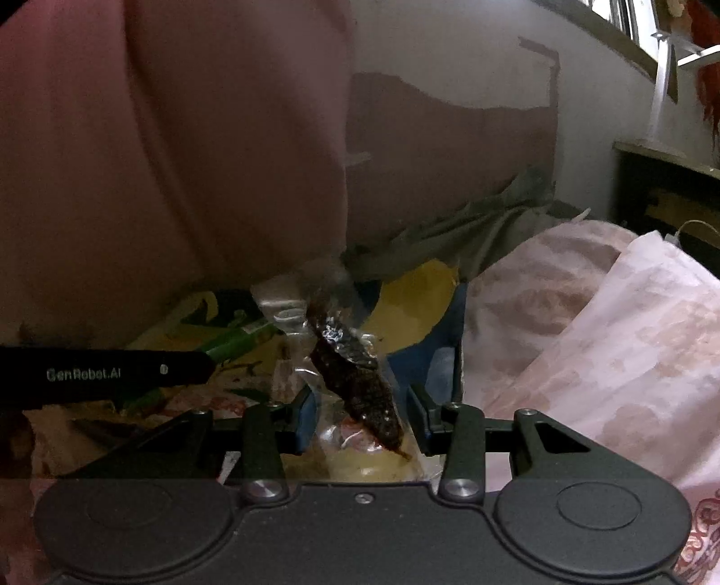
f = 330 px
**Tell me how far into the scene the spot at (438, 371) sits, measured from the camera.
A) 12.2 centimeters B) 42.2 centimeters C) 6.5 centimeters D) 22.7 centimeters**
D

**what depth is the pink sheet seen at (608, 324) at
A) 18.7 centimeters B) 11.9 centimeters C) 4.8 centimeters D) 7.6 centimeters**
A

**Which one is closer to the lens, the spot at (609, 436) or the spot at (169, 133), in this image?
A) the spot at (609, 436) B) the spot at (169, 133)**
A

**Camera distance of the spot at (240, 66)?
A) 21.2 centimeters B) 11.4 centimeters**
A

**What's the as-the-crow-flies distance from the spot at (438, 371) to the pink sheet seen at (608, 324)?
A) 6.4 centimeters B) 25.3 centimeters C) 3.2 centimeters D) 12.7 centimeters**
D

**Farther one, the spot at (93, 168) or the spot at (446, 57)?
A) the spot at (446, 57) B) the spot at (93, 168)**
A

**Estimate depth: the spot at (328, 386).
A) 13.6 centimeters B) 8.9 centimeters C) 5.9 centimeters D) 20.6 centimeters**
A

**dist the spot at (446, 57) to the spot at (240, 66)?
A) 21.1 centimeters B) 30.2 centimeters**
B

